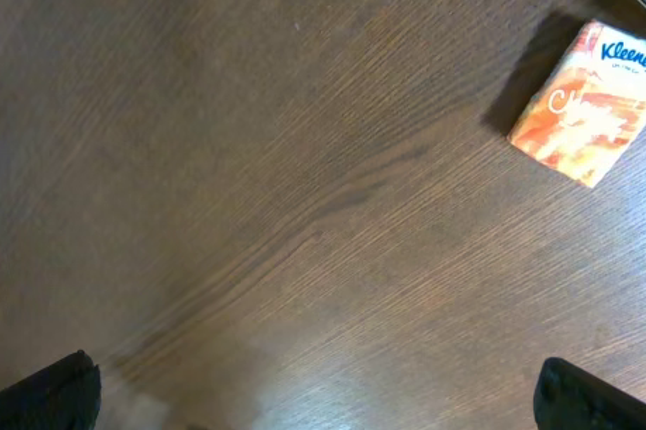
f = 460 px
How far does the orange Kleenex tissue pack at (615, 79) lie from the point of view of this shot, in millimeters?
233 mm

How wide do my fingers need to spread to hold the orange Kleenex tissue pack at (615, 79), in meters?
0.052 m

